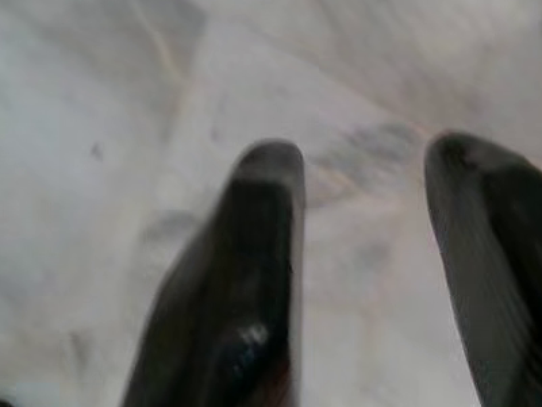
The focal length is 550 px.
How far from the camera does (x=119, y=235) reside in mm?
742

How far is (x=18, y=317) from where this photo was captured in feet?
2.423

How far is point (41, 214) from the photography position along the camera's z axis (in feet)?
2.473

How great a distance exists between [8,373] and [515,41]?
0.835 meters

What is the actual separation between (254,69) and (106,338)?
15.91 inches

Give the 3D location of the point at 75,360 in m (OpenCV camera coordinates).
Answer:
(-0.246, 0.197, 0.726)

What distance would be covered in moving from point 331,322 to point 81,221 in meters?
0.353

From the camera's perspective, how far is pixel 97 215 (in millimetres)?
748

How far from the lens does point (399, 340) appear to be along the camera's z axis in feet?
2.299

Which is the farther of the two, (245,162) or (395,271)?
(395,271)

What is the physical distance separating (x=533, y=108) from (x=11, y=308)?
0.776m

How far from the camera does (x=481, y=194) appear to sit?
0.070 metres

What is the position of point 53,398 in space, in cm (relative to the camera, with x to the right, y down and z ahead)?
(-27.0, 24.2, 72.2)

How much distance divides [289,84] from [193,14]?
0.580 feet

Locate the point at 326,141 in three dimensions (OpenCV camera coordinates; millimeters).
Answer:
(75, -84, 738)

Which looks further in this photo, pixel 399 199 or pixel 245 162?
pixel 399 199

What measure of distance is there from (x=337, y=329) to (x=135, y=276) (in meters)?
0.269

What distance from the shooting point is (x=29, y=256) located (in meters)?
0.748

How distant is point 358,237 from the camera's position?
719 mm

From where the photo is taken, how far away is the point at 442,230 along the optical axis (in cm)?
9.0

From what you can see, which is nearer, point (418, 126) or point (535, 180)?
point (535, 180)
